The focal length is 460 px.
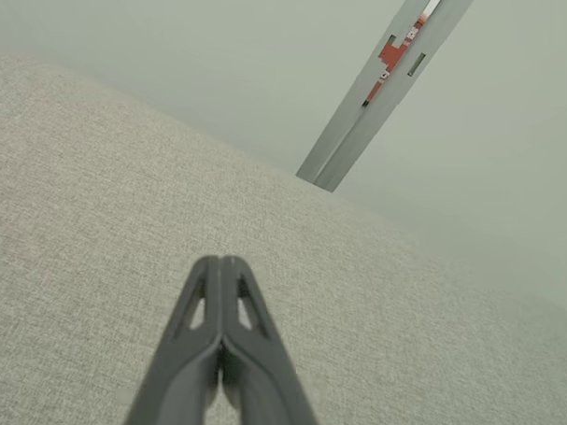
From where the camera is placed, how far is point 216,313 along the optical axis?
0.083 m

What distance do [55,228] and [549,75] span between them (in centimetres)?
75.0

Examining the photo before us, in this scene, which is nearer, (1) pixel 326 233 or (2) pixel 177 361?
(2) pixel 177 361

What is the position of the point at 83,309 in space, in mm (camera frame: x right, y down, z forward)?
(-97, 47, 206)

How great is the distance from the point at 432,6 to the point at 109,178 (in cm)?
57.3

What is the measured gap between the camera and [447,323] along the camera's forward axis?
37.5 centimetres

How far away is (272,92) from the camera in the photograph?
73.8 cm

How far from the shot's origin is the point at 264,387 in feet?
0.226

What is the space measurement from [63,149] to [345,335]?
0.746 feet

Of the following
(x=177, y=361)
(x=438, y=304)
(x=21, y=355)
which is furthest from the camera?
(x=438, y=304)

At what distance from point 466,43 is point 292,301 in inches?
22.66

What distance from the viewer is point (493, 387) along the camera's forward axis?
33.6 centimetres

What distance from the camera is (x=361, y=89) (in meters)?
0.744

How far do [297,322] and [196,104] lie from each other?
545 mm

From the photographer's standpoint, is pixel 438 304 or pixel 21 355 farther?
pixel 438 304

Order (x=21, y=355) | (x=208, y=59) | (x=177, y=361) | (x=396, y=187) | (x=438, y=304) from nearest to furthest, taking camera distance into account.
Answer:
1. (x=177, y=361)
2. (x=21, y=355)
3. (x=438, y=304)
4. (x=208, y=59)
5. (x=396, y=187)

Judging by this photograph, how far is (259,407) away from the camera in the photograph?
0.220ft

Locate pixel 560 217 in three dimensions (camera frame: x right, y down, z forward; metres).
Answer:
(0.481, 0.010, 0.876)

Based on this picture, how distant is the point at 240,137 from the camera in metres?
0.774

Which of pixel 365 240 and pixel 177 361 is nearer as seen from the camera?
pixel 177 361

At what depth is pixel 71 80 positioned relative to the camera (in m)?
0.405

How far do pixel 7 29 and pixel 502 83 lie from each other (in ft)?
2.498

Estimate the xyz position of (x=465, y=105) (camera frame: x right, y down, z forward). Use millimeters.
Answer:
(275, -164, 763)
